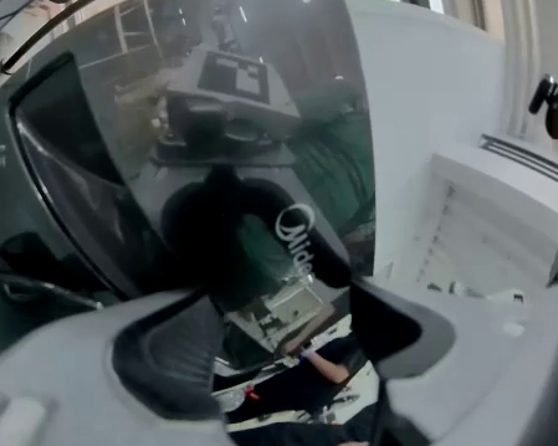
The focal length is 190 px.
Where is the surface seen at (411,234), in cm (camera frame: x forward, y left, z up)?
(186.5, -147.8, -17.1)

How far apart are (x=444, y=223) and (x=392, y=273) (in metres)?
0.967

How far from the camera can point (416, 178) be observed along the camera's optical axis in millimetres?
1353

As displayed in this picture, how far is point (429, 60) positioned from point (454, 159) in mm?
949

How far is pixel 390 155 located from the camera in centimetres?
112.0

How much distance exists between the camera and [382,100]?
85.7cm

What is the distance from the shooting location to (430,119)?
1044 mm

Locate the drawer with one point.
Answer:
[503,235]

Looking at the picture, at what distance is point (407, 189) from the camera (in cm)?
138.6

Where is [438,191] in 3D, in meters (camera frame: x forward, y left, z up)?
(1.574, -1.639, 0.258)

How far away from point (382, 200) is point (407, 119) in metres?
0.626

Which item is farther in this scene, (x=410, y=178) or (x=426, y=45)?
(x=410, y=178)

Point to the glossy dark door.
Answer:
(211, 123)

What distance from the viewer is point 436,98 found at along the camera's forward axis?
94.9cm

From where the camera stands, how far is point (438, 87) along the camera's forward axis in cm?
89.7

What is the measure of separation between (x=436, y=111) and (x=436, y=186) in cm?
79.0

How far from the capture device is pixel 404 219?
1.627 meters

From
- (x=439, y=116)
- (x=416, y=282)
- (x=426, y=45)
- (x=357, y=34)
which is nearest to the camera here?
(x=357, y=34)
